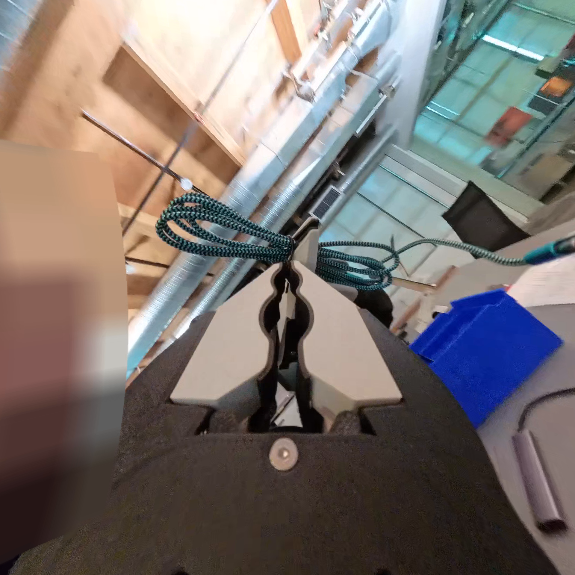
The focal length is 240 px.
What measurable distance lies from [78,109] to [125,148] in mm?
814

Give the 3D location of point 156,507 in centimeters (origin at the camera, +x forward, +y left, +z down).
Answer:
(4.2, 2.3, 3.9)

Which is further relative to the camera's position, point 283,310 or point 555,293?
point 555,293

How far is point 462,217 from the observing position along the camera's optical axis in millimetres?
1536

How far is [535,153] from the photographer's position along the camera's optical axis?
390.4 cm

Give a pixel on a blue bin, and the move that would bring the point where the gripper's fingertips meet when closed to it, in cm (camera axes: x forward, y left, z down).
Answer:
(485,348), offset (20.7, -29.5, 10.6)

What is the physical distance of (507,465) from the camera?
27.2 cm

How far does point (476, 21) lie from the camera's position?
3.822 m

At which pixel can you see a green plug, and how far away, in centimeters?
(543, 250), 12.3 centimeters

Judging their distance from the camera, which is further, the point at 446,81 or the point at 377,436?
the point at 446,81

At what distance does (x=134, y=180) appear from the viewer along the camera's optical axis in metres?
2.484

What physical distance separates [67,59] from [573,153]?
6.029m

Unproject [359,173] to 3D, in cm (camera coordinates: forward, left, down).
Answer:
(461.1, -138.2, -217.8)

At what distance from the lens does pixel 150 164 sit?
249.9 cm

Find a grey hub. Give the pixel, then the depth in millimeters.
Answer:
(535, 480), 236 millimeters

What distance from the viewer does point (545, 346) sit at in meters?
0.346

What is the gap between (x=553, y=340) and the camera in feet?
1.131

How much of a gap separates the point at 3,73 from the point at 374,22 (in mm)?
3179

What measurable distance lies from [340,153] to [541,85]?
3516 mm

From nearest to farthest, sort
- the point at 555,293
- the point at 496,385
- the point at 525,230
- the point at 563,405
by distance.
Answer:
the point at 563,405 < the point at 496,385 < the point at 555,293 < the point at 525,230
